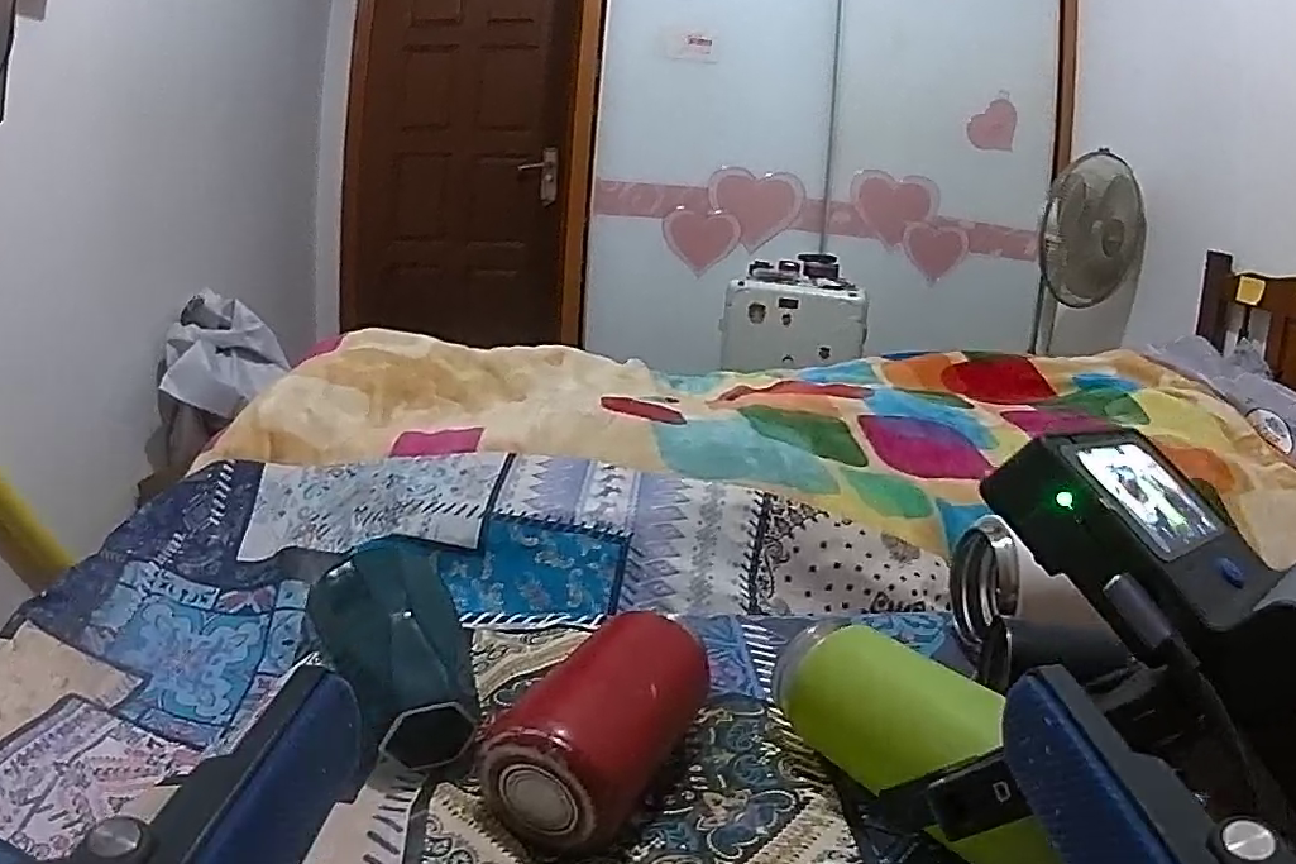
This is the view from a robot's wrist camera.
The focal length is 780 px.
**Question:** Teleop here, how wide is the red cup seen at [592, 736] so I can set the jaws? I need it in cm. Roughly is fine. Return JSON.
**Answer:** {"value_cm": 6}

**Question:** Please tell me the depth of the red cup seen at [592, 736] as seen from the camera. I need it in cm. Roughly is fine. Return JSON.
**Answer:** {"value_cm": 26}

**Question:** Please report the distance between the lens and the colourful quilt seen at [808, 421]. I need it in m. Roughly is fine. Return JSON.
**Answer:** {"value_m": 0.92}

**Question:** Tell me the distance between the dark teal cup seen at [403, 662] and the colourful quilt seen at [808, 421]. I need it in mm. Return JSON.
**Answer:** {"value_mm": 685}

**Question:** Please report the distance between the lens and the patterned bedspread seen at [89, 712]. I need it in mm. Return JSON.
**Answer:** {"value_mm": 405}

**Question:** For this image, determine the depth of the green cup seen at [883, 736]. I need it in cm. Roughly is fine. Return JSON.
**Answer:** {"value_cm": 29}

